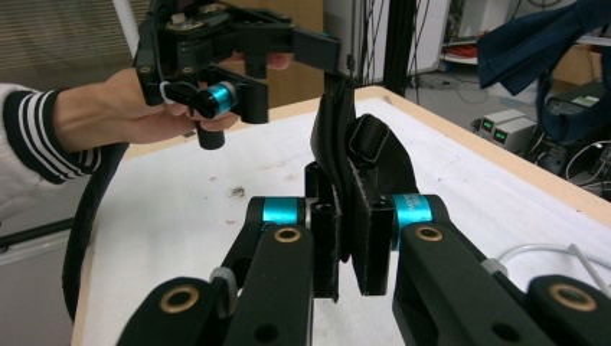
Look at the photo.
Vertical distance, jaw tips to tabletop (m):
0.181
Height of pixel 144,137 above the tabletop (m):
0.135
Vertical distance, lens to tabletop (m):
0.251
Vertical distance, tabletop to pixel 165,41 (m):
0.211
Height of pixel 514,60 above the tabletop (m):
0.197
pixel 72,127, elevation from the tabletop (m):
0.153
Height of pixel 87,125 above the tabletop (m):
0.154
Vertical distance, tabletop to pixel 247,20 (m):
0.214
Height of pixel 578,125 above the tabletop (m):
0.149
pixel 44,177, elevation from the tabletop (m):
0.116
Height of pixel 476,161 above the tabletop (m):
0.000
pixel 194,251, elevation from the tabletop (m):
0.000
